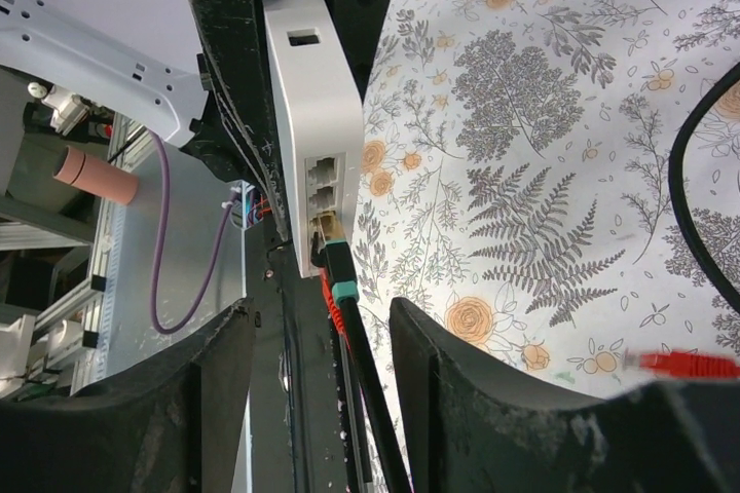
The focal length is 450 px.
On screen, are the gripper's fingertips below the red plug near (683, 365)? no
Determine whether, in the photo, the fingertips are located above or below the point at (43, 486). above
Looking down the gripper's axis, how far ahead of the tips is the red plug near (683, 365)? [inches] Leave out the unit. 1.4
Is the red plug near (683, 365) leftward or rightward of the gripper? right
